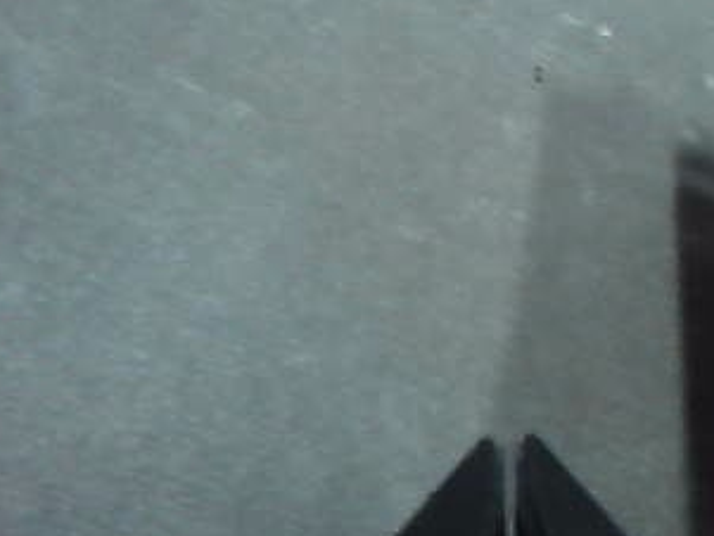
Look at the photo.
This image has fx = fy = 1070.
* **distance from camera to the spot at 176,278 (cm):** 30
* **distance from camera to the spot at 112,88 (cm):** 35
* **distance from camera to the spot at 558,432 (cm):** 31
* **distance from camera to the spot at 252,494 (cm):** 26
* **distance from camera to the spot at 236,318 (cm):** 30
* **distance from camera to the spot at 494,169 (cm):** 40
